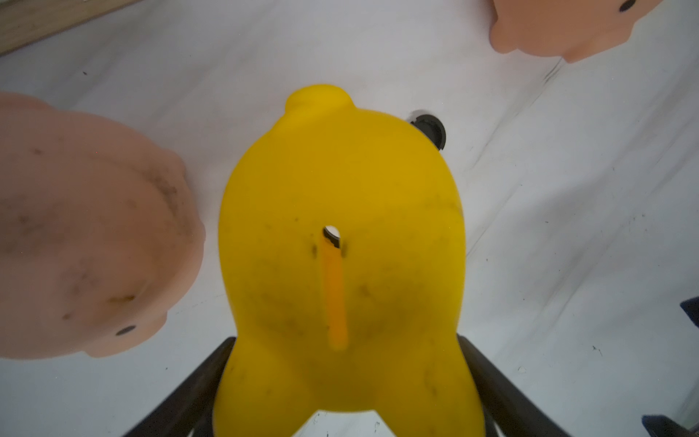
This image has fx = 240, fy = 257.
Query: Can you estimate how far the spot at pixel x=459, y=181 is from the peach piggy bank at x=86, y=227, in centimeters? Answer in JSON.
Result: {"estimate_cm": 24.5}
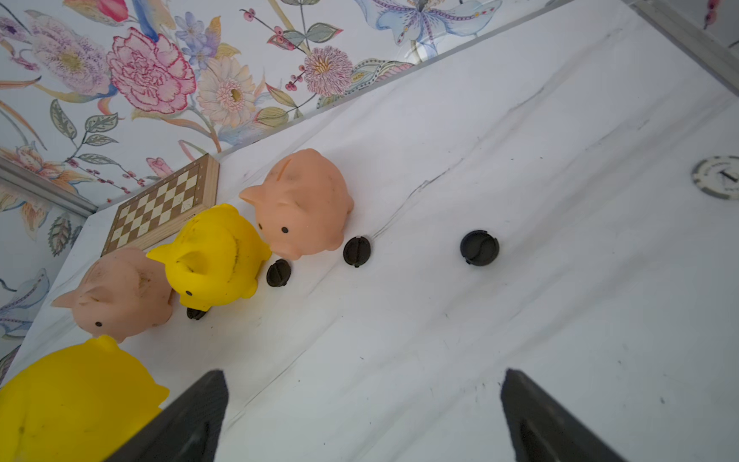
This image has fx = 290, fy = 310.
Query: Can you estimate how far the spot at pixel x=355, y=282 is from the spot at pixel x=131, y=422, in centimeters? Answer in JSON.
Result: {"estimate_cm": 21.7}
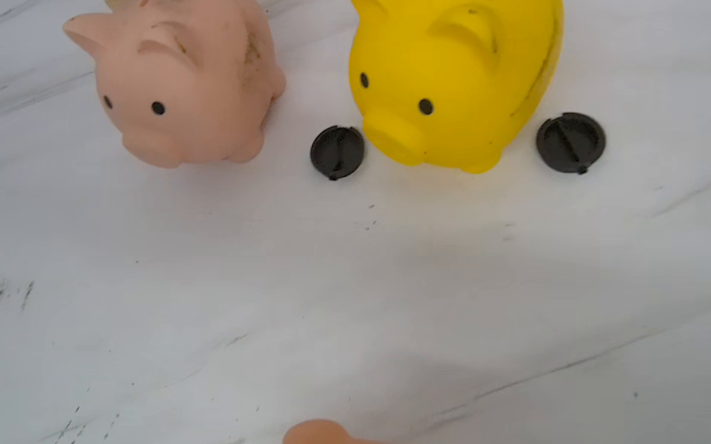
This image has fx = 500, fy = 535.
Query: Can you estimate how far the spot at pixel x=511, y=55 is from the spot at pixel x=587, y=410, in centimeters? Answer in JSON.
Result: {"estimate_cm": 15.3}
